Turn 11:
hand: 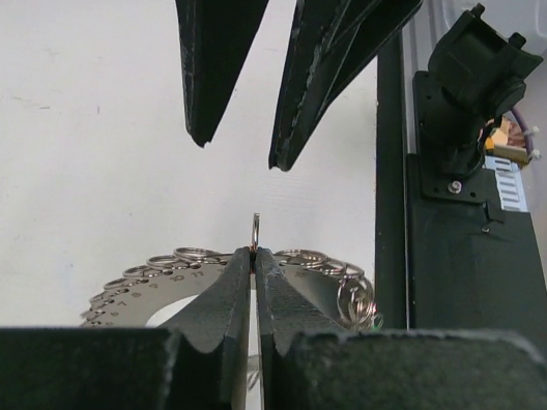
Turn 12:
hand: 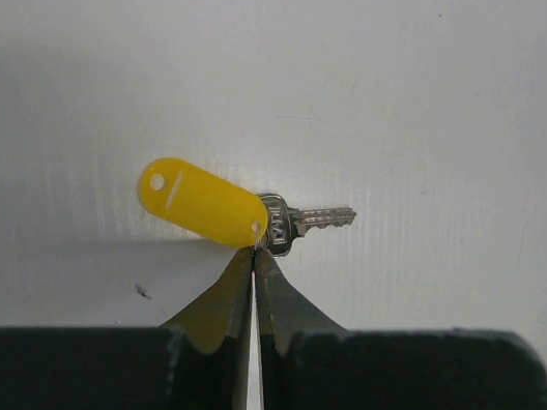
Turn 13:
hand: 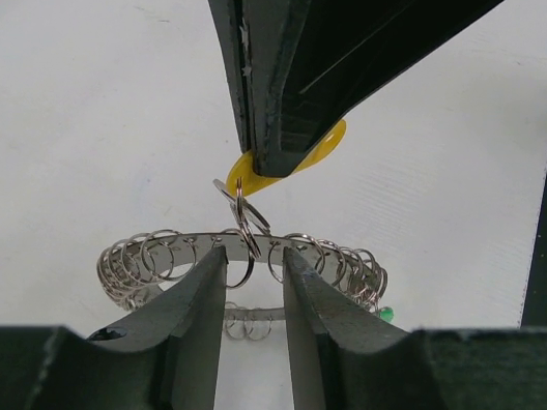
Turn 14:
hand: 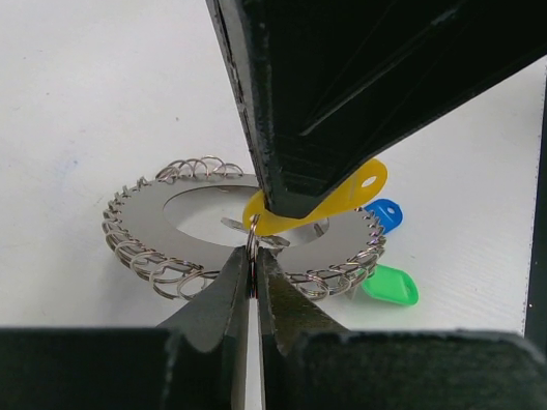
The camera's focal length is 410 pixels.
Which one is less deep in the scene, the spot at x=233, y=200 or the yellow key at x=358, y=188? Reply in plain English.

In the depth comparison of the spot at x=233, y=200 and the yellow key at x=358, y=188, the closer one is the yellow key at x=358, y=188.

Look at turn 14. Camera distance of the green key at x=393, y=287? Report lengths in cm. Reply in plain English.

The camera sees the green key at x=393, y=287 at a depth of 24.1 centimetres.

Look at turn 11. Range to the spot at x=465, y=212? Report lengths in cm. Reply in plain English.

The distance from the camera to the spot at x=465, y=212 comes out to 44.7 centimetres.

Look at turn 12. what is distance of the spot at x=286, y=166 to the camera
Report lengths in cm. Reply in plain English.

The depth at the spot at x=286, y=166 is 16.6 centimetres.

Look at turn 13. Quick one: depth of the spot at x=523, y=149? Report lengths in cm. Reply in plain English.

The photo places the spot at x=523, y=149 at a depth of 36.0 centimetres.

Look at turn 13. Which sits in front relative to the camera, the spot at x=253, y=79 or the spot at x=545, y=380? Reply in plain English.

From the camera's viewpoint, the closer of the spot at x=253, y=79 and the spot at x=545, y=380 is the spot at x=545, y=380.

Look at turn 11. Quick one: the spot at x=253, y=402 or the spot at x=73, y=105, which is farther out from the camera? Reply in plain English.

Of the pair the spot at x=73, y=105 and the spot at x=253, y=402, the one farther out is the spot at x=73, y=105.

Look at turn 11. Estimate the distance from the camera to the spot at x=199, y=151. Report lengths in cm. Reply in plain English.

The camera is separated from the spot at x=199, y=151 by 47.6 centimetres.

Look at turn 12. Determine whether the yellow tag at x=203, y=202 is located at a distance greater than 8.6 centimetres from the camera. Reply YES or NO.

YES.

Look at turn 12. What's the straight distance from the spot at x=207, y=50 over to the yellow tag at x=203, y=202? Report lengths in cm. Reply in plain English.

Measured in 3D, the distance from the spot at x=207, y=50 to the yellow tag at x=203, y=202 is 5.7 centimetres.

